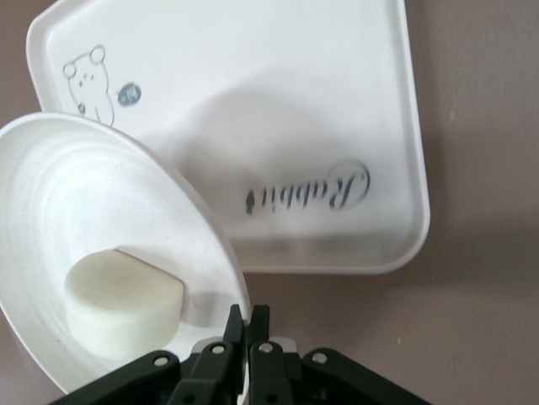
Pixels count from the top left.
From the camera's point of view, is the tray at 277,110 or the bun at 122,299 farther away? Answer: the tray
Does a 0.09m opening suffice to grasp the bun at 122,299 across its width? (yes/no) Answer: yes
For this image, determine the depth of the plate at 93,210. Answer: 19.4cm
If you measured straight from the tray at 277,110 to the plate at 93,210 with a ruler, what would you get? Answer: 12.7cm
